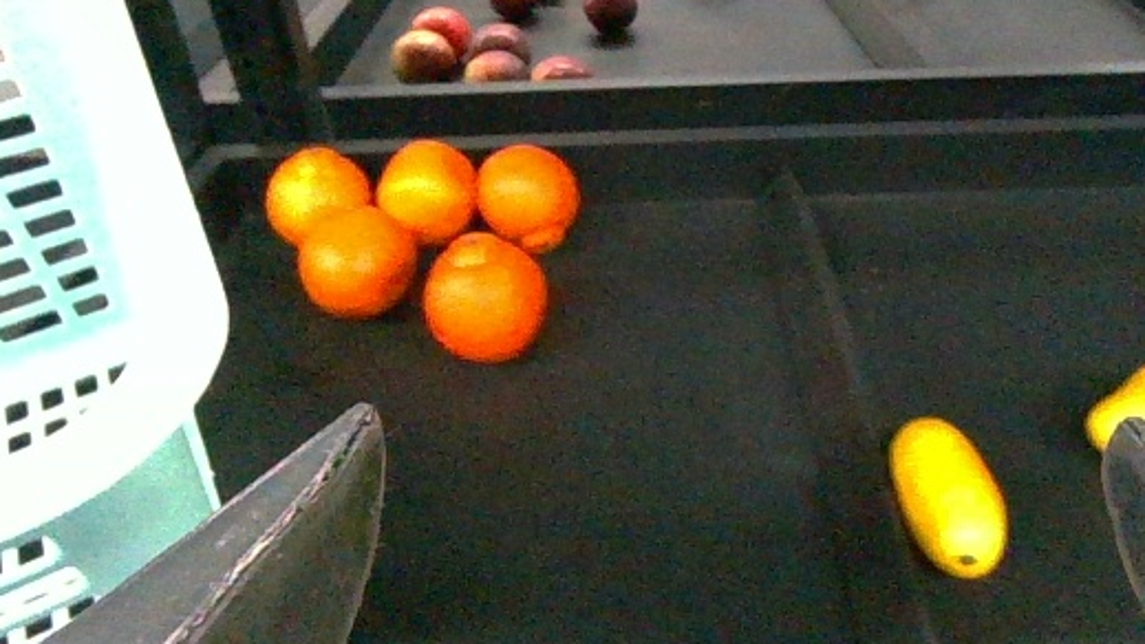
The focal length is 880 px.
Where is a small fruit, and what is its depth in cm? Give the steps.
Position in the image: (947, 490)
Endpoints: (910, 421), (986, 573)
Size in the image = √((986 − 910)² + (573 − 421)²) = 170 px
Physical size ≈ 10.8 cm
Depth = focal length × physical size / size in the image = 880 × 10.8 / 170 = 55.9 cm
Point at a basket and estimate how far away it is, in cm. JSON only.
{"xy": [93, 296], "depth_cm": 43.5}
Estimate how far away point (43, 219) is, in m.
0.39
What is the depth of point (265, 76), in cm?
76.6
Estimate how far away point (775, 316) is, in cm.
73.8
